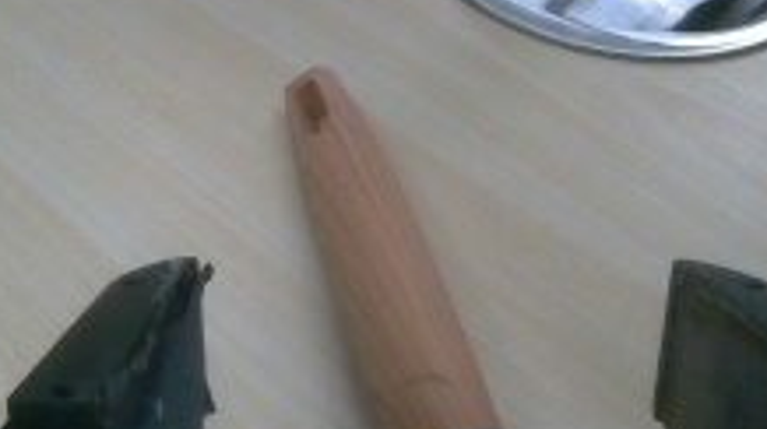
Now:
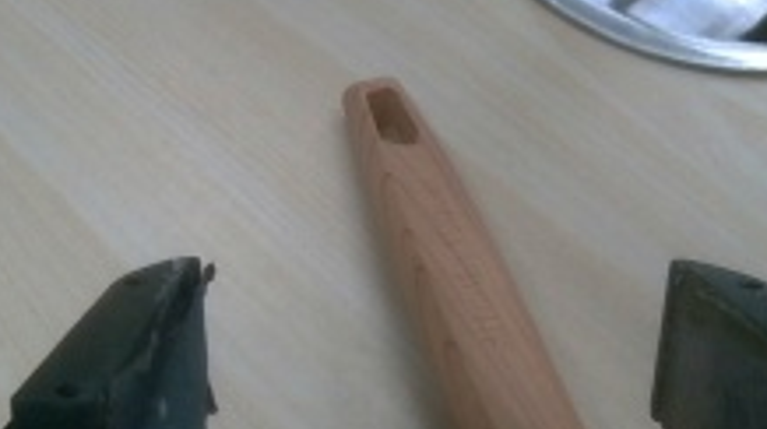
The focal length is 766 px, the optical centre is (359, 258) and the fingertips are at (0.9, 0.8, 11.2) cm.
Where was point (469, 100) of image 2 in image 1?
[412, 92]
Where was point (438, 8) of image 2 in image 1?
[381, 15]
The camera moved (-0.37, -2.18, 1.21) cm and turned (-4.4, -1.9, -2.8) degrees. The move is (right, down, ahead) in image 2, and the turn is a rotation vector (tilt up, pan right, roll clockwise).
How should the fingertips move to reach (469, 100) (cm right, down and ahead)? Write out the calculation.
In image 1: (412, 92)
Lens distortion: small
Corrected for the turn = (412, 92) rotated by (4.4, 1.9, 2.8) degrees = (449, 32)
Parallax in y = 32 - 100 = -68 px
Pixels from centre = 32 - 258 = -226 px
Depth = (focal length * move down - pixels from centre * move ahead) / parallax = (766 * (-2.18) - (-226) * 1.21) / (-68) = (-1669.88 - (-273.46)) / (-68) = -1396.42 / (-68) = 20.5 cm
Right of the camera = (x - centre x) * depth / focal length = (469 - 359) * 20.5 / 766 = 2.9 cm
Down from the camera = (y - centre y) * depth / focal length = (100 - 258) * 20.5 / 766 = -4.2 cm
Offset = (right, down, depth) - fingertips = (2.9, -4.2, 20.5) - (0.9, 0.8, 11.2) = (2.0, -5.0, 9.3) cm
Would the fingertips close on that exact spot? no
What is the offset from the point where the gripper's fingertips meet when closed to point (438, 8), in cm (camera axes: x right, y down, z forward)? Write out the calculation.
In image 1: (381, 15)
Lens distortion: small
Corrected for the turn = (381, 15) rotated by (4.4, 1.9, 2.8) degrees = (421, -50)
Parallax in y = -50 - 8 = -58 px
Pixels from centre = -50 - 258 = -308 px
Depth = (focal length * move down - pixels from centre * move ahead) / parallax = (766 * (-2.18) - (-308) * 1.21) / (-58) = (-1669.88 - (-372.68)) / (-58) = -1297.2 / (-58) = 22.4 cm
Right of the camera = (x - centre x) * depth / focal length = (438 - 359) * 22.4 / 766 = 2.3 cm
Down from the camera = (y - centre y) * depth / focal length = (8 - 258) * 22.4 / 766 = -7.3 cm
Offset = (right, down, depth) - fingertips = (2.3, -7.3, 22.4) - (0.9, 0.8, 11.2) = (1.4, -8.1, 11.2) cm
Would the fingertips close on that exact spot? no
